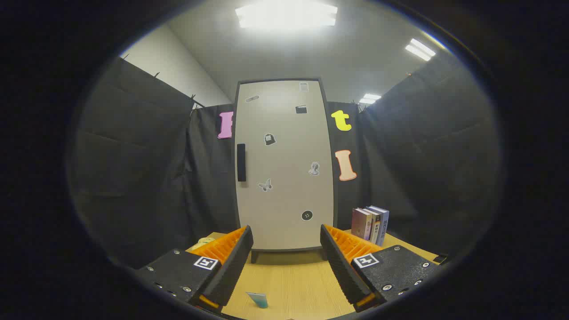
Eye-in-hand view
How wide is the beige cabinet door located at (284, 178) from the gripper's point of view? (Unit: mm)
330 mm.

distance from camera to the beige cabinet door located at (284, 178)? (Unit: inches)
19.1 in.

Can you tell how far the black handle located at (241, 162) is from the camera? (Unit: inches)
18.8 in.

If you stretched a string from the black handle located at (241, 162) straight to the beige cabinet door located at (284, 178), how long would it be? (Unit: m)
0.160 m.

